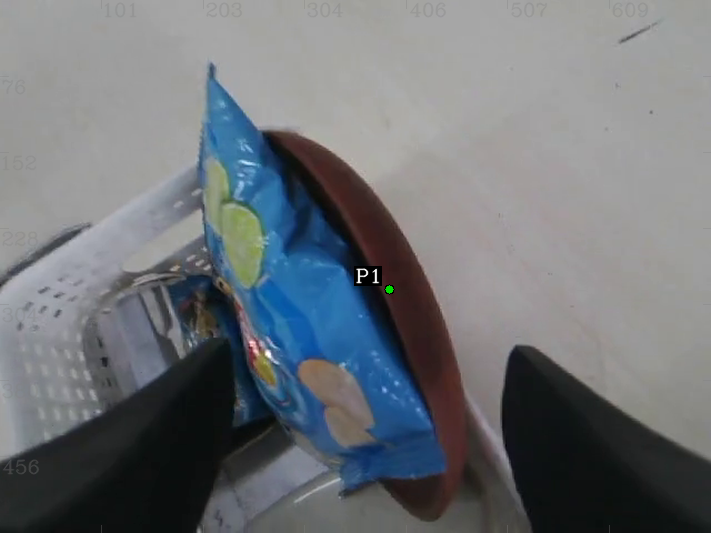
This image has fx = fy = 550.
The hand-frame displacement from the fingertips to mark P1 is 0.8 cm right, 1.5 cm up and 2.4 cm forward.
